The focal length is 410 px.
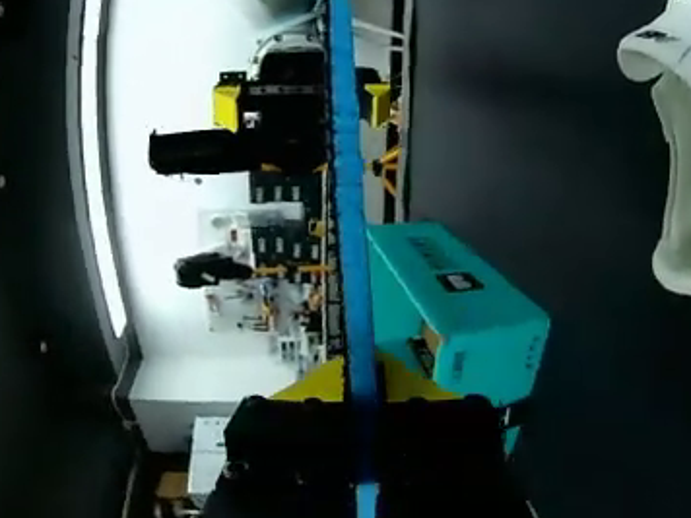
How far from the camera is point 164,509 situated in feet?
8.696

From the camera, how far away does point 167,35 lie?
8.537 ft

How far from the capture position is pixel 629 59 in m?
0.155

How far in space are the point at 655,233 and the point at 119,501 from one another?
4.421 m

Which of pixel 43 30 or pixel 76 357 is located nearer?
pixel 43 30

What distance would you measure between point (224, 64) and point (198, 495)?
3218mm

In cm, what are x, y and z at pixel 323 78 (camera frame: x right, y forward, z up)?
(-2.0, 31.4, 14.8)

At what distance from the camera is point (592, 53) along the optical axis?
0.336m

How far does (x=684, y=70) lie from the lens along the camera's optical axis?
12.6cm

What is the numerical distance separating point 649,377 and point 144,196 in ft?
11.396

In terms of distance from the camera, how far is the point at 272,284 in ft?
11.561

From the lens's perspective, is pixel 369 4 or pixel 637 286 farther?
pixel 369 4

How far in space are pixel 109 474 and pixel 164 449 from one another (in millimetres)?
659

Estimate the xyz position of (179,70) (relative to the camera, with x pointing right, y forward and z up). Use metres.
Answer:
(-1.307, 2.730, 1.399)

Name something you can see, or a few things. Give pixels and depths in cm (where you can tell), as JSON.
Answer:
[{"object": "insole", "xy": [346, 171]}, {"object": "teal shoebox", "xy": [455, 326], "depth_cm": 45.5}]

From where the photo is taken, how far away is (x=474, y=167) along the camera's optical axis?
0.636 meters

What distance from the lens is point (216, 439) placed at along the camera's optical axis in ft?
9.963

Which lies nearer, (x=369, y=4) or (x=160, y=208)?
(x=369, y=4)
